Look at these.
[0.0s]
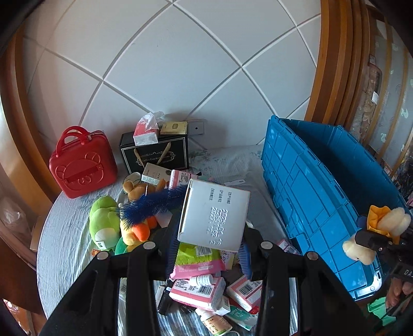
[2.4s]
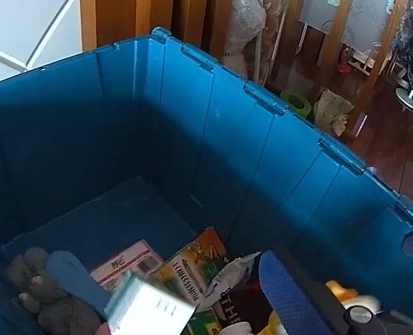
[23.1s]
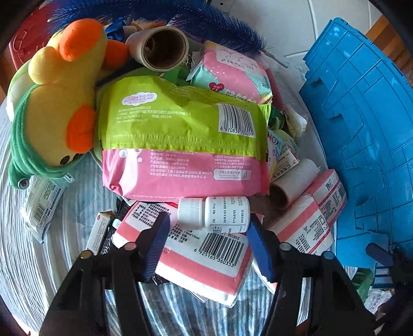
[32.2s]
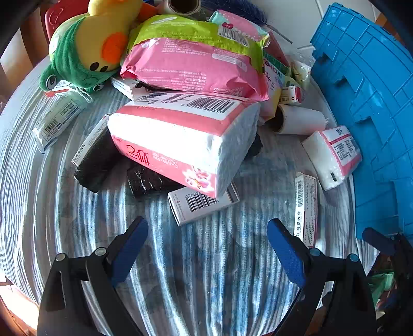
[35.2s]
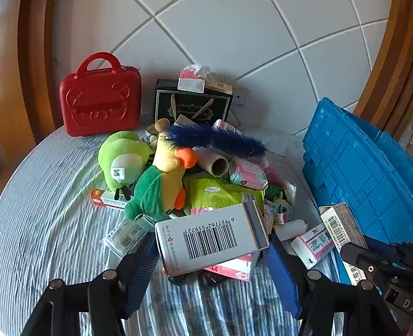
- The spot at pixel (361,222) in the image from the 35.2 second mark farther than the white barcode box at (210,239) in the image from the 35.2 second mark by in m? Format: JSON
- {"estimate_m": 0.229}
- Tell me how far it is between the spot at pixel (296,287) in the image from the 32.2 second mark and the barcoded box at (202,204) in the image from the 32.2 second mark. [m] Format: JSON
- {"estimate_m": 0.179}
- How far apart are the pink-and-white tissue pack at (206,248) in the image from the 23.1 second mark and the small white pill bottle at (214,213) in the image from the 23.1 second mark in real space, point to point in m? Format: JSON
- {"estimate_m": 0.031}
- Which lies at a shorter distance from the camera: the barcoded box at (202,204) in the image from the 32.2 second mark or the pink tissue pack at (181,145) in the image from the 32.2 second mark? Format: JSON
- {"estimate": "pink tissue pack"}
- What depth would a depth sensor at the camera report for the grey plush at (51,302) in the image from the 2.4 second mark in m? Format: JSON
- {"estimate_m": 0.382}
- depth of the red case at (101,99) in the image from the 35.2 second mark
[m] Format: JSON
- {"estimate_m": 0.562}
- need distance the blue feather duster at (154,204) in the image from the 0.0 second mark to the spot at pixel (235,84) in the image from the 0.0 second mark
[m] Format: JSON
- {"estimate_m": 0.610}
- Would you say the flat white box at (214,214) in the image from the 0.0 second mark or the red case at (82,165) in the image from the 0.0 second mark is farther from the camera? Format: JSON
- {"estimate": "red case"}
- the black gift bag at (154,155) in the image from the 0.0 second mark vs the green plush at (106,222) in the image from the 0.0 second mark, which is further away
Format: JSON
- {"estimate": "black gift bag"}
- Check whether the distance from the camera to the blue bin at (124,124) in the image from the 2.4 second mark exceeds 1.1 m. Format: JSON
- {"estimate": false}
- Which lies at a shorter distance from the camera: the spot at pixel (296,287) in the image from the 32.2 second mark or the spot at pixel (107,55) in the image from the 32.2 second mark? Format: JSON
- {"estimate": "spot at pixel (107,55) in the image from the 32.2 second mark"}
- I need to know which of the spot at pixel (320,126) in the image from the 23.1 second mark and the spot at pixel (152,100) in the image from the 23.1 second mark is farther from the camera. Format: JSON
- {"estimate": "spot at pixel (320,126) in the image from the 23.1 second mark"}
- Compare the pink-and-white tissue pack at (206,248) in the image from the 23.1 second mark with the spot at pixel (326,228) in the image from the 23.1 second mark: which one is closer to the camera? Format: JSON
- {"estimate": "pink-and-white tissue pack at (206,248) in the image from the 23.1 second mark"}
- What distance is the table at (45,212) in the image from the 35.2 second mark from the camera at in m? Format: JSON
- {"estimate_m": 0.380}
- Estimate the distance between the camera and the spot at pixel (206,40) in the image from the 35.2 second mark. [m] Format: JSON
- {"estimate_m": 0.646}
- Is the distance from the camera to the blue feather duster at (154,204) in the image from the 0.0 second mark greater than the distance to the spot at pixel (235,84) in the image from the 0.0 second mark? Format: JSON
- {"estimate": false}
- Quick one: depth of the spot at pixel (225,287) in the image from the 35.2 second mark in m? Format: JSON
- {"estimate_m": 0.348}
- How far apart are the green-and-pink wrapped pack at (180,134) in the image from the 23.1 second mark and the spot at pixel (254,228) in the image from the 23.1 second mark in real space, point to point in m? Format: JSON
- {"estimate_m": 0.080}
